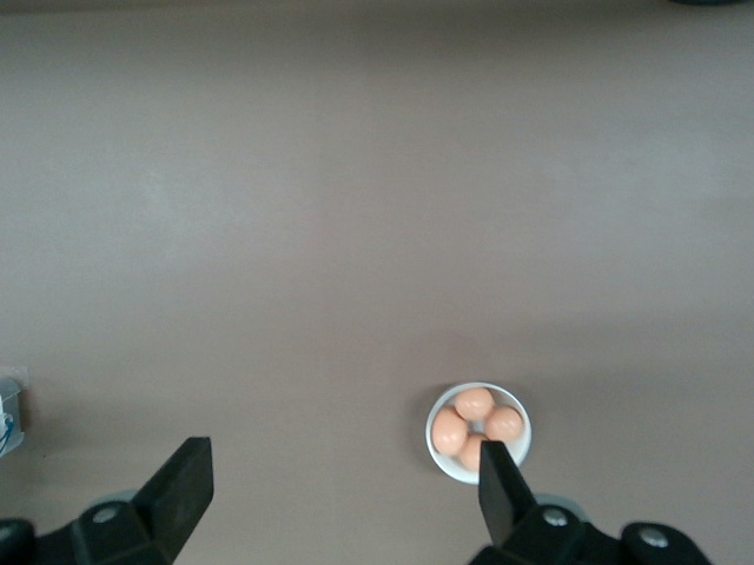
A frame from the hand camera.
Query: Does a 0.023m opening suffice to grasp the brown egg seen at column 449, row 426 across its width?
A. Yes
B. No
Result: B
Query: Guess how far the bowl seen at column 449, row 464 is from the lens.
A. 0.317m
B. 0.896m
C. 1.508m
D. 0.533m
Result: D
Query: Tell me how far into the scene the brown egg seen at column 449, row 426 sits, measured from the camera.
A. 1.147m
B. 0.525m
Result: B
